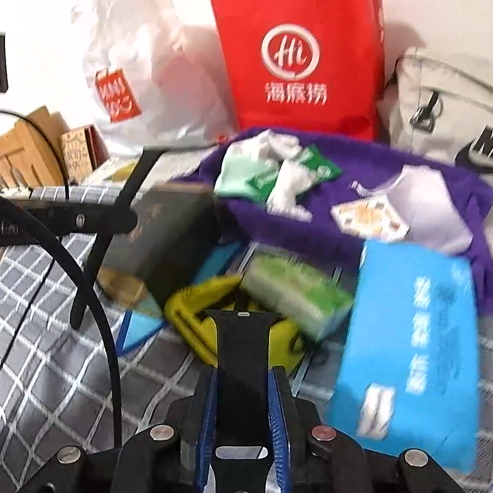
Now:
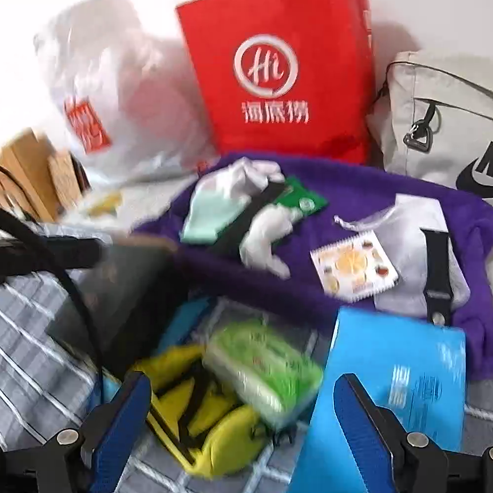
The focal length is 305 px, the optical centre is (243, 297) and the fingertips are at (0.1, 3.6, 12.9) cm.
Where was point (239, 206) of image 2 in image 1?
[266, 167]
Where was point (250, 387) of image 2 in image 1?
[291, 300]
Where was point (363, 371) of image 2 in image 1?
[388, 297]
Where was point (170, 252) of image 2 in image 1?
[210, 197]
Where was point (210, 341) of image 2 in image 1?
[247, 270]
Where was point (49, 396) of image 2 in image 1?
[75, 333]
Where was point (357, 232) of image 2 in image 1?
[370, 196]
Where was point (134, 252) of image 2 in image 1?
[175, 196]
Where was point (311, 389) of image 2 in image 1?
[344, 307]
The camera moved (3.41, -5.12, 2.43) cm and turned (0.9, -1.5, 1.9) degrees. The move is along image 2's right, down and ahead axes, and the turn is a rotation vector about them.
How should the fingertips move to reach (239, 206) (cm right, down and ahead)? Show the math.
Match in image 1: (266, 167)
Lens distortion: too large to triangulate
Depth ≈ 31.2 cm
Right of the camera ≈ -0.4 cm
Down from the camera ≈ -9.5 cm
Offset = (right, down, depth) - fingertips = (-0.4, -9.5, 31.2) - (0.1, 3.6, 12.9) = (-0.5, -13.1, 18.3) cm
Between the fingers? no
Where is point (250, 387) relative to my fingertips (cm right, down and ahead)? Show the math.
Match in image 1: (291, 300)
Lens distortion: small
With the camera's turn undone = (291, 300) rotated by (-0.9, 1.5, -1.9) degrees = (299, 303)
Disparity in y = 303 - 387 = -84 px
Pixels from centre = 303 - 297 = 6 px
Depth = (focal length × move down - pixels from centre × move ahead) / disparity = (305 × (-5.12) - 6 × 2.43) / (-84) = (-1561.6 - 14.58) / (-84) = -1576.18 / (-84) = 18.8 cm
Right of the camera ≈ 0.5 cm
Down from the camera ≈ 5.7 cm
Offset = (right, down, depth) - fingertips = (0.5, 5.7, 18.8) - (0.1, 3.6, 12.9) = (0.4, 2.1, 5.9) cm
Between the fingers? no
